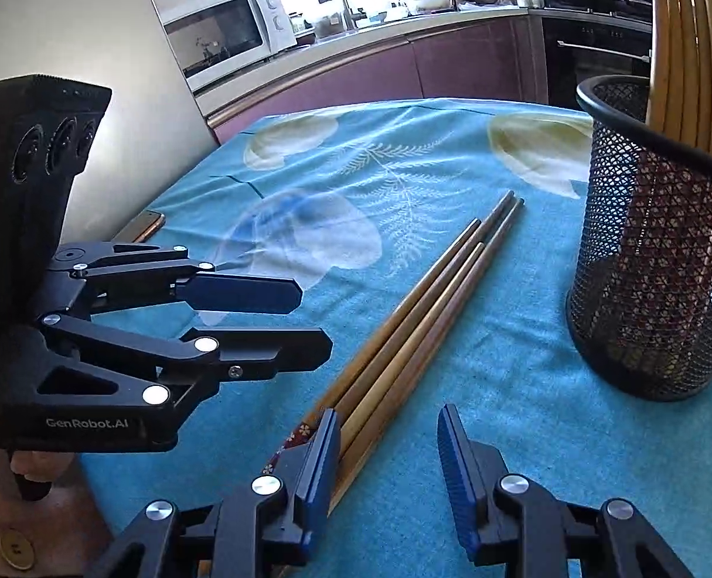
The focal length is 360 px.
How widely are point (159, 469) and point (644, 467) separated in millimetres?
208

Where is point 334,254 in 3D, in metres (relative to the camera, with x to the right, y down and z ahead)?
(-0.013, -0.021, 0.215)

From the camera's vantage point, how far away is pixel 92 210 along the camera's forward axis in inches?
16.02

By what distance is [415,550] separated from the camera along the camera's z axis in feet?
0.301

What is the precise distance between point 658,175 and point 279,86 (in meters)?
0.787

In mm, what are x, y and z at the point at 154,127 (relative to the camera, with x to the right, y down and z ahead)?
(-307, -252, 447)

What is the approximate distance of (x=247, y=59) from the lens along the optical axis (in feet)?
2.577

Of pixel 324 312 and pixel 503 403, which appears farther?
pixel 324 312

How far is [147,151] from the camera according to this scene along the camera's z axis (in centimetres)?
44.9

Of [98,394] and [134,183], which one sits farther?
[134,183]

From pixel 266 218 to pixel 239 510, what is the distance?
9.45 inches

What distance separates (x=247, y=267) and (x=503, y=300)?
16.2cm

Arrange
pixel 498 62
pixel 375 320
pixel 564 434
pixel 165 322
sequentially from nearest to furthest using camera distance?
1. pixel 564 434
2. pixel 375 320
3. pixel 165 322
4. pixel 498 62

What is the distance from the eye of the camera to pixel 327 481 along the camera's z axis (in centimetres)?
8.4

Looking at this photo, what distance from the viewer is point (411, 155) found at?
0.282 meters

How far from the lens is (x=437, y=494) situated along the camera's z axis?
0.340 ft

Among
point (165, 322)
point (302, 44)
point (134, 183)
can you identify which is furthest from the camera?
point (302, 44)

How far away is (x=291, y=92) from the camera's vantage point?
71.1 centimetres

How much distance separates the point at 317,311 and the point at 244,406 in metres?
0.060

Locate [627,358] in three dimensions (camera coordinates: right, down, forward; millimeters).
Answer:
(98, 23, 101)

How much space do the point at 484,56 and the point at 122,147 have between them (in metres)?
1.565

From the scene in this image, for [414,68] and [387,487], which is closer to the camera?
[387,487]

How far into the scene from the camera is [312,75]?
737mm
